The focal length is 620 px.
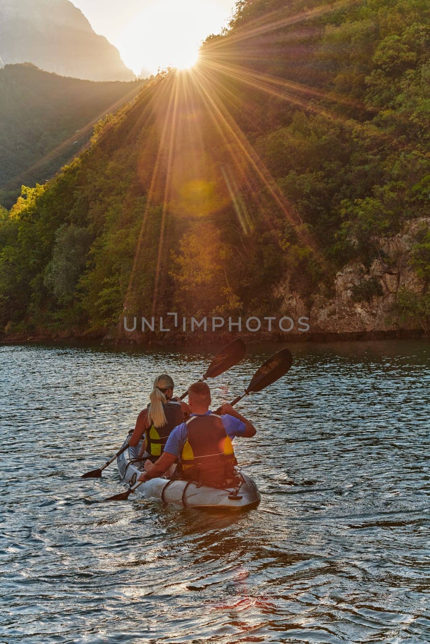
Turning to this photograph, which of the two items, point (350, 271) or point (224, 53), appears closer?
point (350, 271)

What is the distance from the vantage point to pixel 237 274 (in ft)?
165

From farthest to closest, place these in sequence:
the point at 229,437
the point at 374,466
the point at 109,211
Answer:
the point at 109,211
the point at 374,466
the point at 229,437

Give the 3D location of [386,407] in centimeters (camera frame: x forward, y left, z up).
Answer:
(1750, -482, -242)

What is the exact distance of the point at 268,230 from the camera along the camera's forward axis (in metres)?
49.9

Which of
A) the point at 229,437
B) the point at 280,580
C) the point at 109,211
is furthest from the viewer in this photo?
the point at 109,211

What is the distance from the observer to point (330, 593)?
6301mm

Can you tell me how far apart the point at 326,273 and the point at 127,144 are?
39.3m

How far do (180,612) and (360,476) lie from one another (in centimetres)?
561

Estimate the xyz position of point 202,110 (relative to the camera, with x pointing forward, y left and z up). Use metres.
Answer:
(62.75, 1.26, 21.37)

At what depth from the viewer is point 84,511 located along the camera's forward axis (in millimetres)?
9742

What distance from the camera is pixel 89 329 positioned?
63500mm

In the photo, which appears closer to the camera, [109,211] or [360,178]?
[360,178]

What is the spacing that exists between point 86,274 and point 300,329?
29.9 meters

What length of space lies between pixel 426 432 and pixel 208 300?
37.6 meters

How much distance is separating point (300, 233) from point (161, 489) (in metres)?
40.4

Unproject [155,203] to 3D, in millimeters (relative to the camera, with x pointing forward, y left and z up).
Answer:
(59125, 5661, 11265)

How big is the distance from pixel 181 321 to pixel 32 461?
132 ft

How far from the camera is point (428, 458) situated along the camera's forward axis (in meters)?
11.8

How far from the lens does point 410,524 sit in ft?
27.1

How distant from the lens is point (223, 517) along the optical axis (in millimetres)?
9008

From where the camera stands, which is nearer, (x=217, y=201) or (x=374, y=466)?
(x=374, y=466)

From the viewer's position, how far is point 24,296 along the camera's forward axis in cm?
7806
